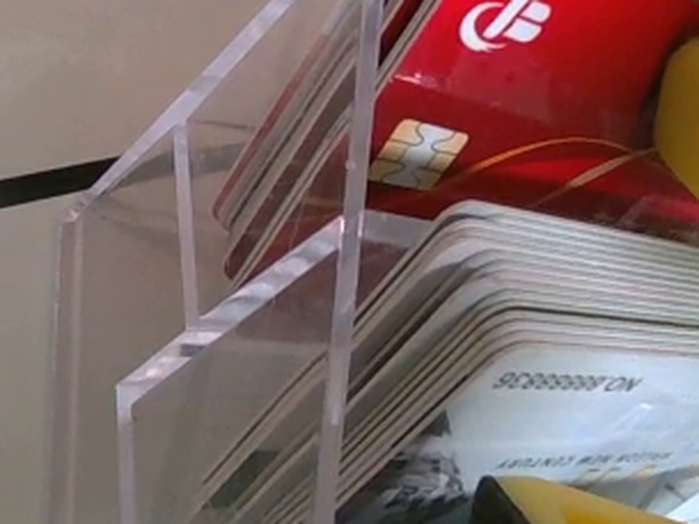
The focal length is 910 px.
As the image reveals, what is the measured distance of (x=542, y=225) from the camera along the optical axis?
98 millimetres

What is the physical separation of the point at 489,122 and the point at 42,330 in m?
0.067

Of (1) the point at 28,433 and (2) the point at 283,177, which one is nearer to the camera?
(2) the point at 283,177

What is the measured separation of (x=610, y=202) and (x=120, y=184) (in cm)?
7.0

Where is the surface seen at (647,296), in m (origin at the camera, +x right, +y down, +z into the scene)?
(0.033, 0.004, 0.107)

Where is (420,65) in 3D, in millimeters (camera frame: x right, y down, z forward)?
(7, -20, 92)

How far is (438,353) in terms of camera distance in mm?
92

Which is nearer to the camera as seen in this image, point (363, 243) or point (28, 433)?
point (363, 243)

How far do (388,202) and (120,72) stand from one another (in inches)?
2.26

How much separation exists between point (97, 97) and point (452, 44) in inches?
2.54

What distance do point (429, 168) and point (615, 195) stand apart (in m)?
0.030

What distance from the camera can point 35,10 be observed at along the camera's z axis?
0.129 metres

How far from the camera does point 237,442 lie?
104mm

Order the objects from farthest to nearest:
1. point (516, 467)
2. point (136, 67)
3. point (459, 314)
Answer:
1. point (136, 67)
2. point (516, 467)
3. point (459, 314)

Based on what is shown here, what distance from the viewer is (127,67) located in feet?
0.456

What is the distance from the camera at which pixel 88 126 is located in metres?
0.133

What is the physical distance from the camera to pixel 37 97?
127 mm

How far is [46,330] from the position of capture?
124 millimetres

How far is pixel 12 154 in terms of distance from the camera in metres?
0.123

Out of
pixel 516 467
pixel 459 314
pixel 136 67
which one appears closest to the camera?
pixel 459 314

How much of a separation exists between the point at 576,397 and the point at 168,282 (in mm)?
64

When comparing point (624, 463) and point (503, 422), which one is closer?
point (503, 422)

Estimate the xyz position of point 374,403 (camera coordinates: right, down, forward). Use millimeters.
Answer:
(2, 14, 95)
